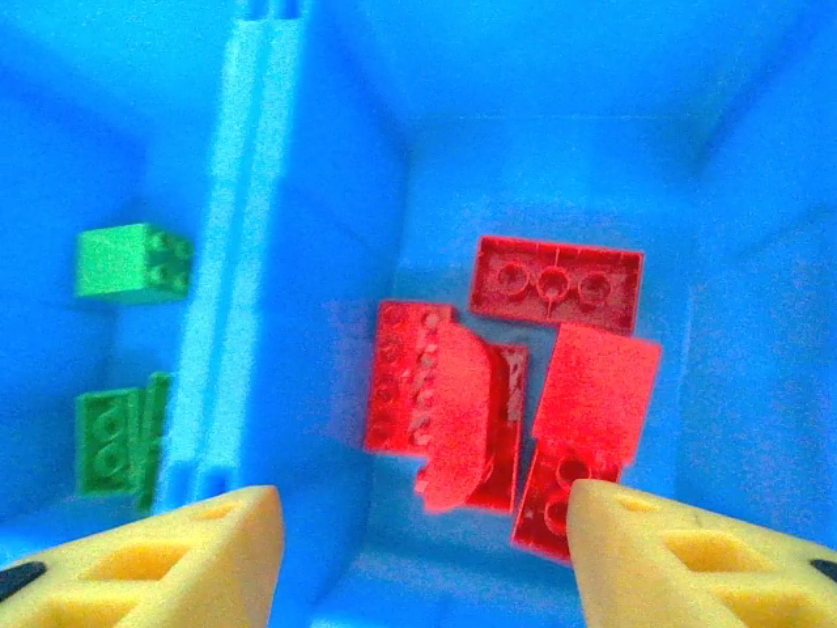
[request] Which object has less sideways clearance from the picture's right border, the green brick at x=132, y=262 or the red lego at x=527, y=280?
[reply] The red lego
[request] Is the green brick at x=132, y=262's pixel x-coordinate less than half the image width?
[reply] Yes
